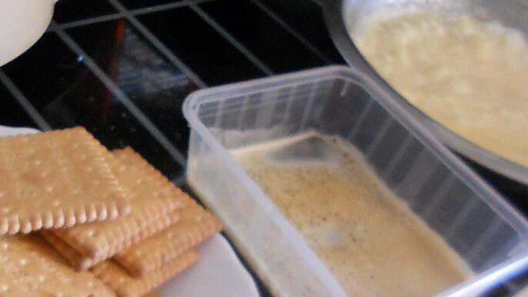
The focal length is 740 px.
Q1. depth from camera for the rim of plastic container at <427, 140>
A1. 13in

